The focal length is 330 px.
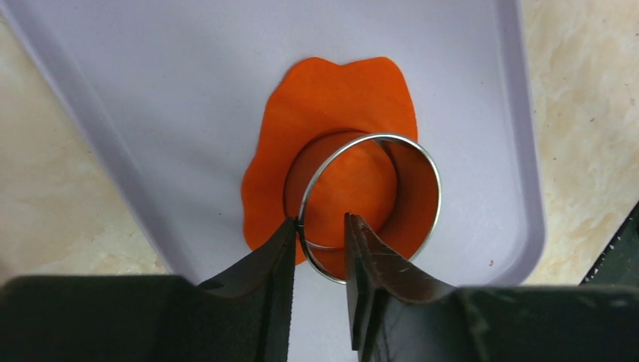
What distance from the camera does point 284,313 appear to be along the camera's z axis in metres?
0.10

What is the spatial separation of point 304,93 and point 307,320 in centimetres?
12.7

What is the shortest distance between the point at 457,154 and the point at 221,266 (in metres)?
0.15

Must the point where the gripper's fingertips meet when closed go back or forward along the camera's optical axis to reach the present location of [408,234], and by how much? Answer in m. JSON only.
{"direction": "forward", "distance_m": 0.022}

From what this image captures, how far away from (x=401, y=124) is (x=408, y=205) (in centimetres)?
4.4

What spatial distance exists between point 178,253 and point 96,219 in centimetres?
3.8

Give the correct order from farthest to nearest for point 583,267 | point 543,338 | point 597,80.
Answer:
1. point 583,267
2. point 597,80
3. point 543,338

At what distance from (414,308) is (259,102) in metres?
0.13

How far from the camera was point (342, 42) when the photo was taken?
0.16m

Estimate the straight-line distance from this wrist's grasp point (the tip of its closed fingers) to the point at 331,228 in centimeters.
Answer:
2.9

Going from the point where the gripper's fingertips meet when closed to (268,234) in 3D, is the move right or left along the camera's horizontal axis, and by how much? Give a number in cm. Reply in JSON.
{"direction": "left", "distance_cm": 2.9}

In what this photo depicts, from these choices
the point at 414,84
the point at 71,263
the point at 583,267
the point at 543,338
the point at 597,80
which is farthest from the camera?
the point at 583,267

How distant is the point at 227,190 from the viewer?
15.6 centimetres

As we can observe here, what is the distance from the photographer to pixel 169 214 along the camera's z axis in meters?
0.15

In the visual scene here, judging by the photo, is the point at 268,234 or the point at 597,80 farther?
the point at 597,80

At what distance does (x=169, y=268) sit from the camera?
0.506 ft

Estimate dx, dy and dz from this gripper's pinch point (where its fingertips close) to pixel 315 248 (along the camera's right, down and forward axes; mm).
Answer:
(-5, 17, 24)

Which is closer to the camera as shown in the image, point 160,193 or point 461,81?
point 160,193

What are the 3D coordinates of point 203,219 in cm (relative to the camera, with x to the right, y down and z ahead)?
(-5.8, 1.8, 15.5)

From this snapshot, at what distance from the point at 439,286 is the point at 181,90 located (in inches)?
4.98

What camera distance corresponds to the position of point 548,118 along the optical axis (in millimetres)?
225

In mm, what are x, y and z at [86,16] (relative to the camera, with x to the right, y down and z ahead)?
(-91, -63, 123)

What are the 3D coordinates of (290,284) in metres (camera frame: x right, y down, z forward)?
(-0.012, 0.037, 0.118)

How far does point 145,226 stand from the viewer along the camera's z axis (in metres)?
0.15

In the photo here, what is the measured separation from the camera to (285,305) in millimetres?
105

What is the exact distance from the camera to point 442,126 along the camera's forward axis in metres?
0.19

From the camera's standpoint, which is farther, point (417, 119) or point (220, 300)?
point (417, 119)
